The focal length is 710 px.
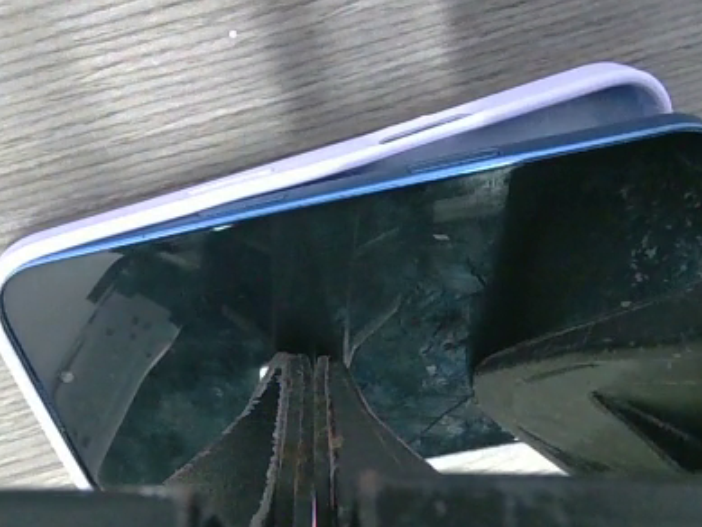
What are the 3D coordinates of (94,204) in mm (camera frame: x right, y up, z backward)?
(-54, 12, -147)

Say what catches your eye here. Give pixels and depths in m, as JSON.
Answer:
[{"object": "lilac phone case", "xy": [506, 110], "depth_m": 0.150}, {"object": "blue phone", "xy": [199, 282], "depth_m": 0.141}]

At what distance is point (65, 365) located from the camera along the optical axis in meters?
0.146

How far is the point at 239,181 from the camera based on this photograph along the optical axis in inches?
5.79

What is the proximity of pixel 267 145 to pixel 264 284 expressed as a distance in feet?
0.098

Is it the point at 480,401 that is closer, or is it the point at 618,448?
the point at 618,448

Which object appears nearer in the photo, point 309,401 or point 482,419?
point 309,401

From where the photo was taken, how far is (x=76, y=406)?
0.492 ft

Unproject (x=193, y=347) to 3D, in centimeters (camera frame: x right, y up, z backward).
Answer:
(-3.3, -1.8, -14.7)

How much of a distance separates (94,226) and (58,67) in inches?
1.23

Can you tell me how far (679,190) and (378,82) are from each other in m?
0.064

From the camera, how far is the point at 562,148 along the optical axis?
136mm

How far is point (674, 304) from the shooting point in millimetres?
102

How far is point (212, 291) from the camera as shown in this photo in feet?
0.467

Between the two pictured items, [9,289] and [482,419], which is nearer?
[9,289]

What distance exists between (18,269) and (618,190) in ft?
0.387

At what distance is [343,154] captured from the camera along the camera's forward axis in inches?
5.91

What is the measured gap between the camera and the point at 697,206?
143 mm
